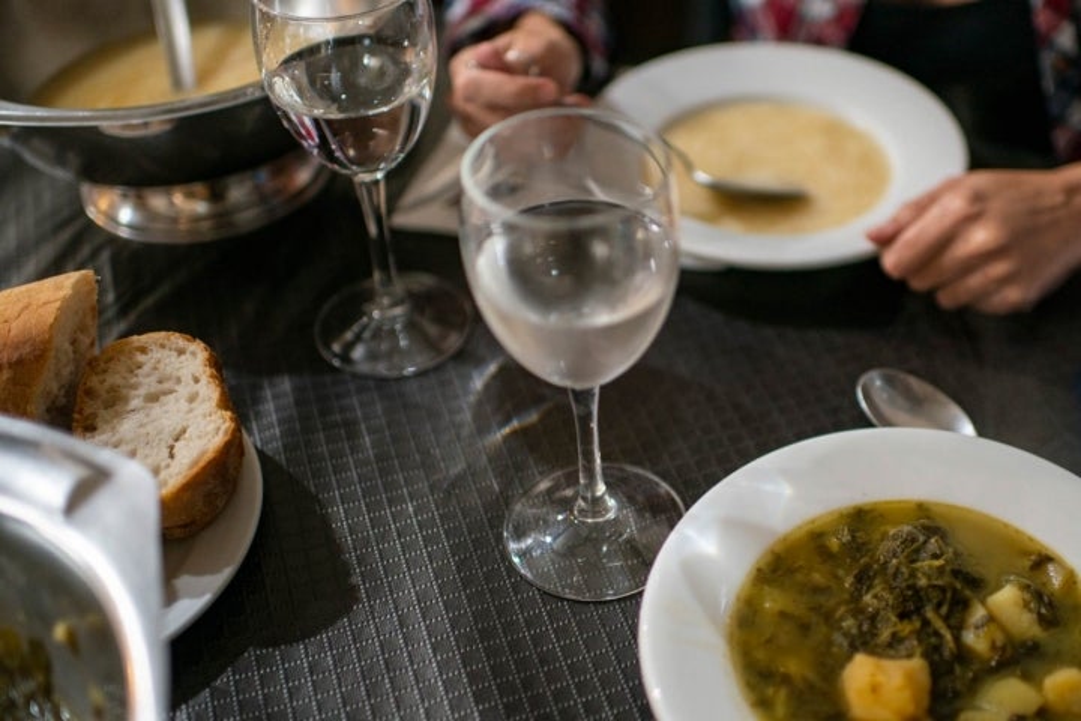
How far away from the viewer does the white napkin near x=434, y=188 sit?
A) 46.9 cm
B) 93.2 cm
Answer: B
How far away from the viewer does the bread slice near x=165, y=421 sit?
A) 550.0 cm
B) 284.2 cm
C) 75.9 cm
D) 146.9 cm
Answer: C
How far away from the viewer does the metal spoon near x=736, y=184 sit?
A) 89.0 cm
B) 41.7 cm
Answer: A
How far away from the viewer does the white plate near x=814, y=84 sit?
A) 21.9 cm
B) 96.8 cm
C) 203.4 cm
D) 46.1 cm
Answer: B
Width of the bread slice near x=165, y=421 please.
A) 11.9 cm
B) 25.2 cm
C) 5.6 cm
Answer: C
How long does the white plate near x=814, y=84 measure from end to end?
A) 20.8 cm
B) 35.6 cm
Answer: A
